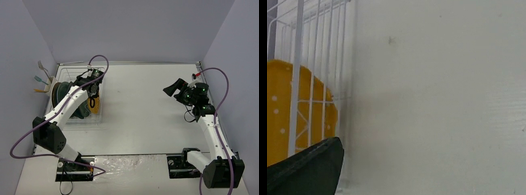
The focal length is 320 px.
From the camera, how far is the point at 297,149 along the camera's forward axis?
1.743ft

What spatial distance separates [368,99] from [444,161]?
19.5 centimetres

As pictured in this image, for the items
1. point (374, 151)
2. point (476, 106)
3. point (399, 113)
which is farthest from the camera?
point (374, 151)

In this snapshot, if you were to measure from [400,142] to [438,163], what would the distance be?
0.263 feet

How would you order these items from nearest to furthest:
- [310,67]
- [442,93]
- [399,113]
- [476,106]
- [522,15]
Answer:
[522,15]
[476,106]
[442,93]
[399,113]
[310,67]

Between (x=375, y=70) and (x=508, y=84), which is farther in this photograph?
(x=375, y=70)

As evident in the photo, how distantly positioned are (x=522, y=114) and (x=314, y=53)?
1.624ft

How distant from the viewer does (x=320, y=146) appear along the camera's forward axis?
131mm

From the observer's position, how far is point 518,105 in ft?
1.116

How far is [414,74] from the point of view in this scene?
473 mm

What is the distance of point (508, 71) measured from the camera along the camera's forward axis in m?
0.355

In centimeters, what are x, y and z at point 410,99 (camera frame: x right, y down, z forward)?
(2.2, 0.3, 47.4)

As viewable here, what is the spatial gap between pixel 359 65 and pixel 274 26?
44.1cm

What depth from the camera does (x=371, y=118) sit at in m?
0.541

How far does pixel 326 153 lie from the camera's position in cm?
13.5

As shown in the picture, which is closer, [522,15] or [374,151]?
[522,15]

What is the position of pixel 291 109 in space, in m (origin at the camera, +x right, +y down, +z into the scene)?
(-0.160, 0.019, 0.509)

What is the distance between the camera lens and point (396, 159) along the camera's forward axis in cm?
48.3

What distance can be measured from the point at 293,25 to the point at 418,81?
47.2cm

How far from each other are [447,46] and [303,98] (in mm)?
265

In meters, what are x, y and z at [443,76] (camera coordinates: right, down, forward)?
(0.064, -0.029, 0.429)

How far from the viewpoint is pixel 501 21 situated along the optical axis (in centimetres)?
36.8

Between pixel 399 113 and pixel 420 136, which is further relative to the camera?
pixel 399 113
